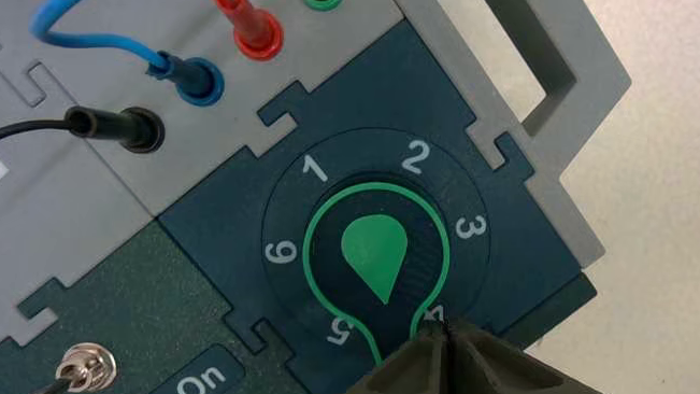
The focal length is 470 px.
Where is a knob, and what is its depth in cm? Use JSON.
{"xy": [377, 267], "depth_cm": 13.1}
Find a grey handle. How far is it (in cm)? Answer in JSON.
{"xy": [561, 83], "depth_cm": 15.6}
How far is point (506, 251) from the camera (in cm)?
15.4
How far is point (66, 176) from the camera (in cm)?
14.1
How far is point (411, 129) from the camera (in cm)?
14.5
